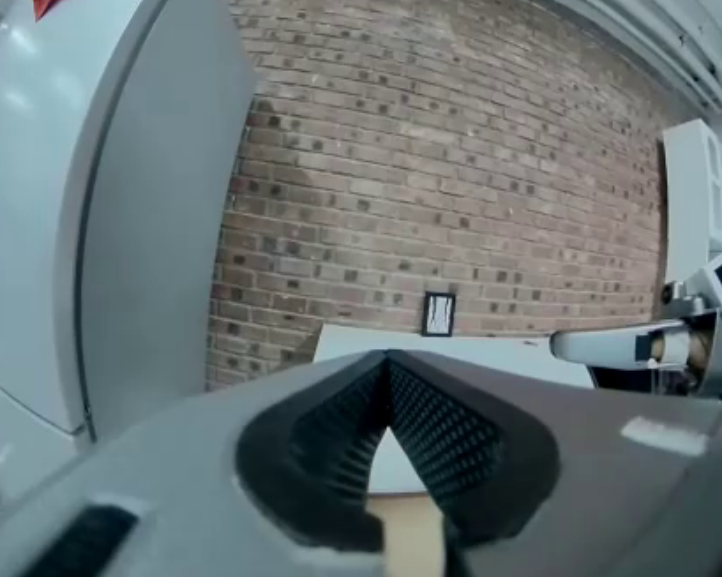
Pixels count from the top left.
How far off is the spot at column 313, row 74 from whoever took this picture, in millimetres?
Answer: 720 mm
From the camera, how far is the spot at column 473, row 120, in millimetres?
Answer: 794 mm
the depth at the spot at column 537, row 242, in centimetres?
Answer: 90.4 cm
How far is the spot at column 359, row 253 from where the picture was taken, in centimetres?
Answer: 85.2 cm
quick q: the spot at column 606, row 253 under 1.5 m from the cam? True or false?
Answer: True
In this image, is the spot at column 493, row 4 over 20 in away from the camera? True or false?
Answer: True
